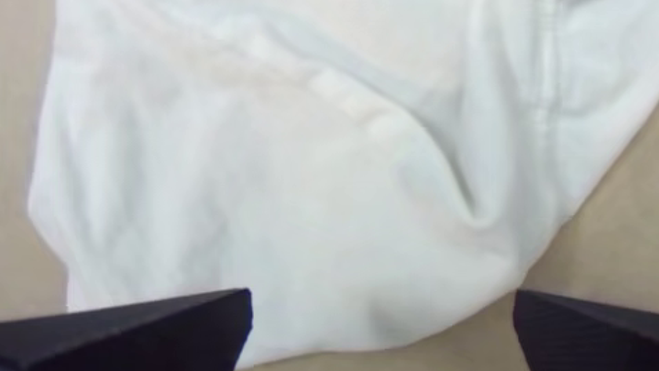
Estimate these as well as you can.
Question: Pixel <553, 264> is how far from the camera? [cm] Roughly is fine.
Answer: 15 centimeters

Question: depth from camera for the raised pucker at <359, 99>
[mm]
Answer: 150 millimeters

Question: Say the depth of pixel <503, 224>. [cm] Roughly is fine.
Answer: 15 centimeters

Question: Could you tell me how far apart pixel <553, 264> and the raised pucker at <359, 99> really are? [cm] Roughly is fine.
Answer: 9 centimeters

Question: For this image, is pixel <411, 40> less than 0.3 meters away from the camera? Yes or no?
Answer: yes

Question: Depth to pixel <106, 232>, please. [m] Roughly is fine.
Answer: 0.18 meters

